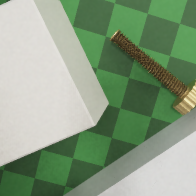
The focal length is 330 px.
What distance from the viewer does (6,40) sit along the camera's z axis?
141mm

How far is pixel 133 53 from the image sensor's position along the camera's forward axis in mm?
165

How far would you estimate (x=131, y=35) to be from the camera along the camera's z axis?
175 mm

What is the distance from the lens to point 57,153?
196mm

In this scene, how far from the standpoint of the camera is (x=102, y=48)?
0.589 feet
